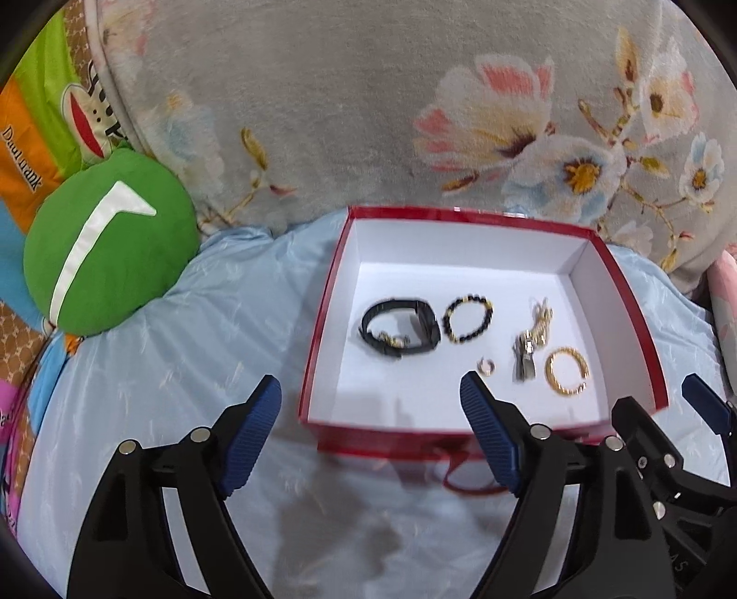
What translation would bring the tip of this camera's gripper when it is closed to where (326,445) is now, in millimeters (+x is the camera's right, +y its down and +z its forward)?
(-36, 94, 93)

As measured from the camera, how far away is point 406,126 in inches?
11.81

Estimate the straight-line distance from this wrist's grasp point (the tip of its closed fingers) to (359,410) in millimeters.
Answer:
144

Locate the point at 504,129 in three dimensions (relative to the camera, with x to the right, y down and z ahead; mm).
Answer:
(171, -213, 281)

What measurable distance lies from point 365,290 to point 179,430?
275 millimetres

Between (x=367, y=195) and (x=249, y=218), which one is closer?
(x=367, y=195)

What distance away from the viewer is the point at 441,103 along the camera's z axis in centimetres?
26.8

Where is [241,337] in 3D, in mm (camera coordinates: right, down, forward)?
(-151, 46, 310)

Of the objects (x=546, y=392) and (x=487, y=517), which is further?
(x=546, y=392)

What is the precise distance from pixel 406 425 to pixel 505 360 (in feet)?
0.41

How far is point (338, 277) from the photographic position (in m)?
0.28

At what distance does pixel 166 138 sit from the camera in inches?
12.23

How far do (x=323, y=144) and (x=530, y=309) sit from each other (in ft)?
1.12

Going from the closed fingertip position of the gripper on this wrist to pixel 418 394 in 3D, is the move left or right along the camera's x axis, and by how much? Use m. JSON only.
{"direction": "right", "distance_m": 0.049}

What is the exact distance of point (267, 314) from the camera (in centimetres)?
32.4

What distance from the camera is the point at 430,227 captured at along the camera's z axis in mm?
324

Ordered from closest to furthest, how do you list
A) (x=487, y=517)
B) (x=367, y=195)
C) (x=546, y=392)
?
(x=487, y=517), (x=546, y=392), (x=367, y=195)

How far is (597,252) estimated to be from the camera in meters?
0.27

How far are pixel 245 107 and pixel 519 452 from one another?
1.350ft

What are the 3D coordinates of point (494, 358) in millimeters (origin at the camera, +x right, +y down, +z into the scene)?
(135, 63, 278)

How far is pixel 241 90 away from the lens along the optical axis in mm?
257

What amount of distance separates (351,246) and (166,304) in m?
0.30

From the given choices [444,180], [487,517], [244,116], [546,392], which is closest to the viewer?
[487,517]

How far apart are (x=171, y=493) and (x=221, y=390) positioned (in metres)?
0.13

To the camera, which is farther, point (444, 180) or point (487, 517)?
point (444, 180)

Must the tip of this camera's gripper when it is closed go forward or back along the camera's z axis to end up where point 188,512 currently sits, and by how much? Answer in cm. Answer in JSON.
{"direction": "back", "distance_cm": 9.0}

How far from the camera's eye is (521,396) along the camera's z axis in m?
0.25
